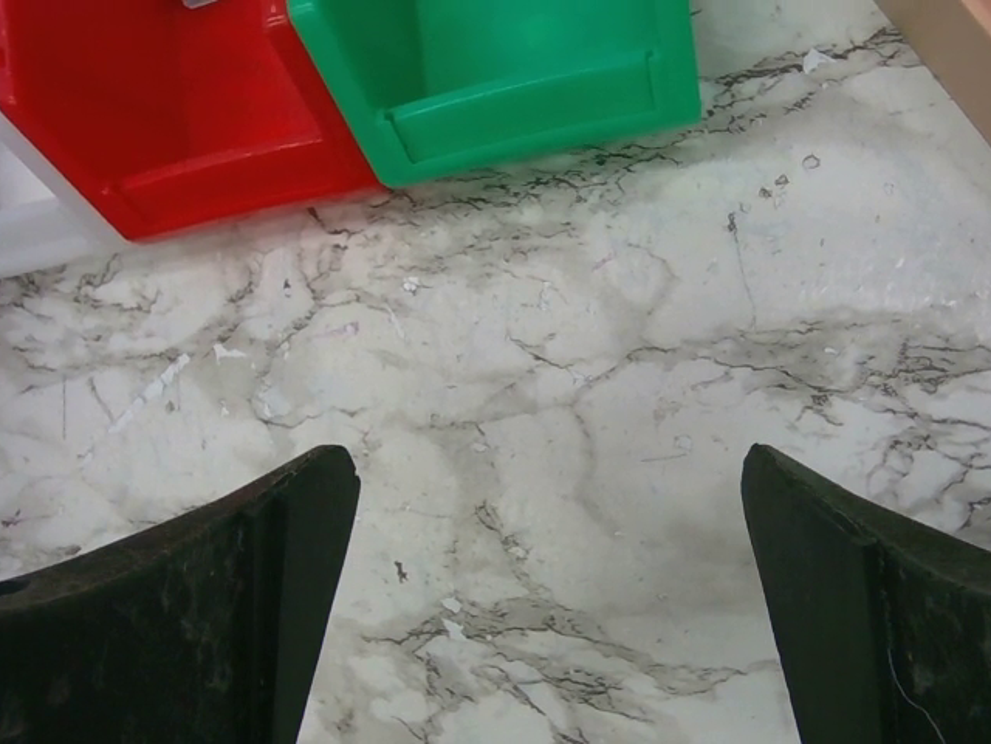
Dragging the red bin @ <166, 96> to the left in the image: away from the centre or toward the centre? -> away from the centre
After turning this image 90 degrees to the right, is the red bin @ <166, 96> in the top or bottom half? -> top
